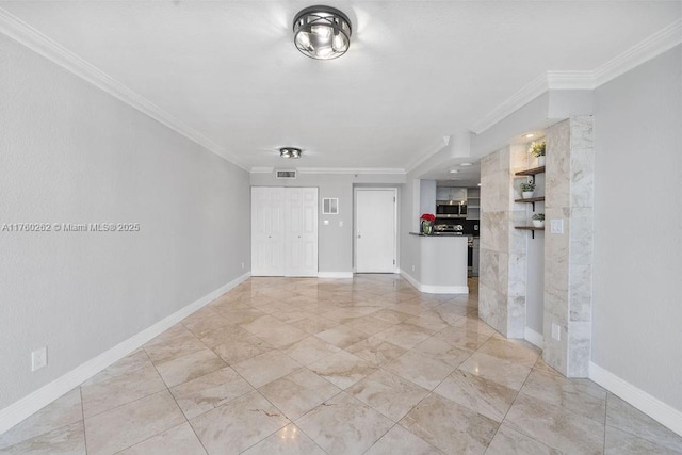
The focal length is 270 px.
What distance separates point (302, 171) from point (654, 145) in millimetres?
5261

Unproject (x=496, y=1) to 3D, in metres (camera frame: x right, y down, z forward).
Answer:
(0.84, -1.23, 1.45)

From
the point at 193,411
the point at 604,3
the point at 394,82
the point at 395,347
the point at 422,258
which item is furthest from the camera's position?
the point at 422,258

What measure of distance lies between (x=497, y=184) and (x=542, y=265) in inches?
40.9

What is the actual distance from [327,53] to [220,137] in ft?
8.80

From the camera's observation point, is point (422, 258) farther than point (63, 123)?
Yes

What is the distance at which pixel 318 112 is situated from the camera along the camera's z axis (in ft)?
9.61

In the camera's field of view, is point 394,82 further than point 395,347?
No

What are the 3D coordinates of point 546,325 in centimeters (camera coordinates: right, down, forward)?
(188, 90, 246)

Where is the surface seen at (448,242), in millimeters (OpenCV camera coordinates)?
(1933, 269, 4840)

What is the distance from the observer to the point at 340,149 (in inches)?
175

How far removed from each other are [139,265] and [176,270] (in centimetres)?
64

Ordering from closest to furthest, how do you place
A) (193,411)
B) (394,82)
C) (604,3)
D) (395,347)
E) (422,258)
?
(604,3)
(193,411)
(394,82)
(395,347)
(422,258)

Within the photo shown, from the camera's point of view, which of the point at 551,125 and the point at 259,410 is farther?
the point at 551,125

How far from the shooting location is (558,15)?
153cm

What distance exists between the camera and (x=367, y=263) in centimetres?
673

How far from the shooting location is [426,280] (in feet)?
16.3

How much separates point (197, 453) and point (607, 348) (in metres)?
2.94

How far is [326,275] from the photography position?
20.7ft

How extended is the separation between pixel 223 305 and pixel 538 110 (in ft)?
14.9

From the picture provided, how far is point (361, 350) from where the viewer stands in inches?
107

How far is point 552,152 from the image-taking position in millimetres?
2391

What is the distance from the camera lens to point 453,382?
218 cm
